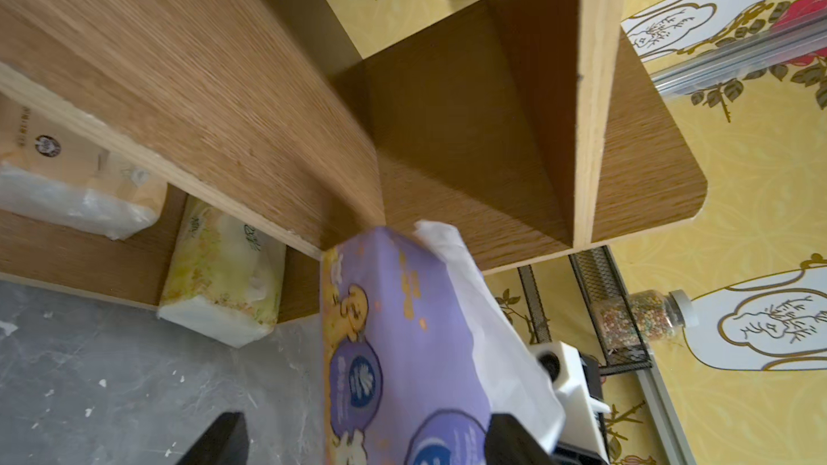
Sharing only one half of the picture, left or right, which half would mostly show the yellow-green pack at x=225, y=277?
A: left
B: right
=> A
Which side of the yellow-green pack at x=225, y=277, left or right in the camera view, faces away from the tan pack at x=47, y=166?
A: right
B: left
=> A
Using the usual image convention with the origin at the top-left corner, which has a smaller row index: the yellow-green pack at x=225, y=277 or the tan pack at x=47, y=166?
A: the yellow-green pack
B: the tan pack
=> B
